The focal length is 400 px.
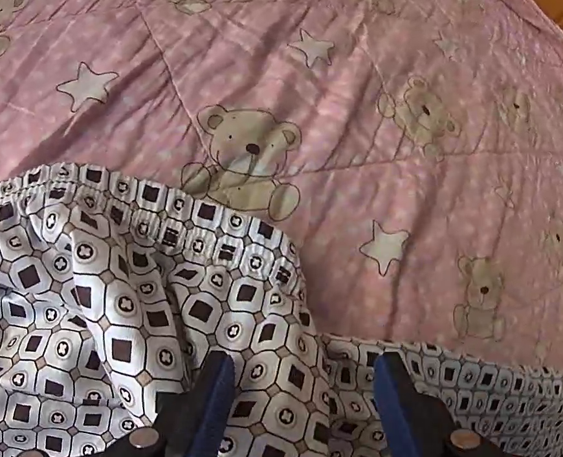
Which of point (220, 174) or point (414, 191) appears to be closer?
point (220, 174)

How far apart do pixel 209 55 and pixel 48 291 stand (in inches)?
5.71

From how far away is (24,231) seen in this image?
0.125 meters

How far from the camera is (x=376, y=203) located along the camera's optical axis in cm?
22.2

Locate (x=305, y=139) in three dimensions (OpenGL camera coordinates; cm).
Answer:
(1.3, 4.8, -21.2)

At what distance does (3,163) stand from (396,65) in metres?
0.247

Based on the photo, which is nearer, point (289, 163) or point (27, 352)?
point (27, 352)

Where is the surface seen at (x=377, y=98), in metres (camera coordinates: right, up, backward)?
(0.061, 0.084, -0.241)

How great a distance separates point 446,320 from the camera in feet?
0.742

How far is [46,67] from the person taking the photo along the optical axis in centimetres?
16.5

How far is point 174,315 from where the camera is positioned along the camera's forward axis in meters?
0.142

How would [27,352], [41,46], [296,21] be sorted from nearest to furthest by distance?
1. [27,352]
2. [41,46]
3. [296,21]

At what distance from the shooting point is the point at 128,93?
0.179 meters

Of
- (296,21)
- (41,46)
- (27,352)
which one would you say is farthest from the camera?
(296,21)

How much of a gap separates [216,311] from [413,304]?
4.87 inches

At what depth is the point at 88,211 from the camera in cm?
13.3

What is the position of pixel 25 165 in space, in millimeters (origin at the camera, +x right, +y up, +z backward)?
(-116, 30, -153)

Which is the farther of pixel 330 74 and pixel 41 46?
pixel 330 74

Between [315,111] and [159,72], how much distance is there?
0.089 metres

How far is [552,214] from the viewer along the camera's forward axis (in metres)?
0.307

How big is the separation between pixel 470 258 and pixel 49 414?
0.253m

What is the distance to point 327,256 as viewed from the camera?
20.3 centimetres

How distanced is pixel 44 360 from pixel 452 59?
0.338m
